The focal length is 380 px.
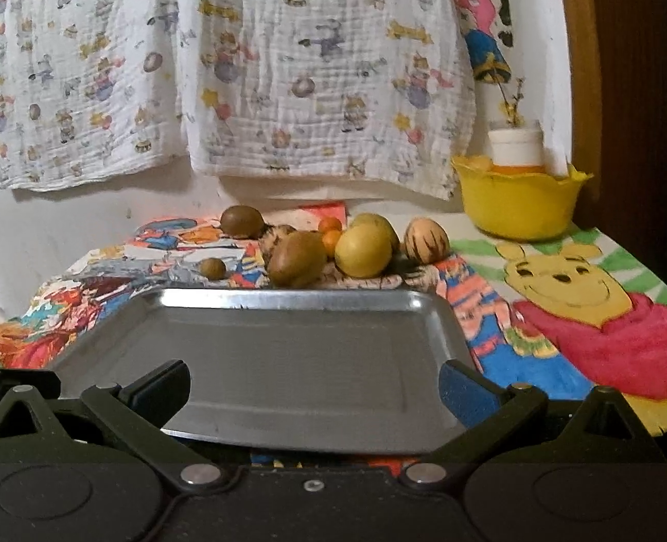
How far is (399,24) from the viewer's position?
50.7 cm

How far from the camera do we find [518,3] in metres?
0.499

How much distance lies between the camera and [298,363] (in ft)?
0.903

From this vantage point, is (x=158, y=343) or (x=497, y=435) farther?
(x=158, y=343)

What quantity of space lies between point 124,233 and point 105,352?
47.6 cm

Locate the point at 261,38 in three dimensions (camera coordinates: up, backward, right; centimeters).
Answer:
(37.1, -52.5, -11.1)

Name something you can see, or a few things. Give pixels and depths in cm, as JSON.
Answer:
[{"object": "large brown fruit", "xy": [296, 259], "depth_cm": 38.7}, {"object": "yellow bowl", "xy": [519, 202], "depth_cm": 45.2}, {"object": "yellow lemon", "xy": [363, 250], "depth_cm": 39.8}, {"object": "empty grey metal tray", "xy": [290, 359], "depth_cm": 28.1}, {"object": "brown kiwi", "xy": [242, 221], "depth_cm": 55.5}, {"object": "small brown fruit", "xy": [212, 268], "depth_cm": 42.4}]

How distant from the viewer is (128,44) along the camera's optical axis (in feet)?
1.723

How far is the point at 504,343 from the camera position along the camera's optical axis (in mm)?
246

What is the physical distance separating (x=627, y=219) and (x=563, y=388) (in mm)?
489

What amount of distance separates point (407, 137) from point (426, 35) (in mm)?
173

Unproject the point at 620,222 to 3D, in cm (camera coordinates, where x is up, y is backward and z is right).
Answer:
(7.8, -49.1, 46.5)

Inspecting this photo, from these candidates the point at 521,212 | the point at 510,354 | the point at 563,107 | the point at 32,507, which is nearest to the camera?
the point at 32,507

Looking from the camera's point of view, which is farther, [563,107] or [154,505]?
[563,107]

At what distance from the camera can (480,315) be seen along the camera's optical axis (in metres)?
0.294

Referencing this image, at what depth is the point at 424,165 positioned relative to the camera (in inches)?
23.28

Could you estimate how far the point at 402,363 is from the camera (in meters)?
0.267

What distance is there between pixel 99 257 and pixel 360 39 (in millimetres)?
515
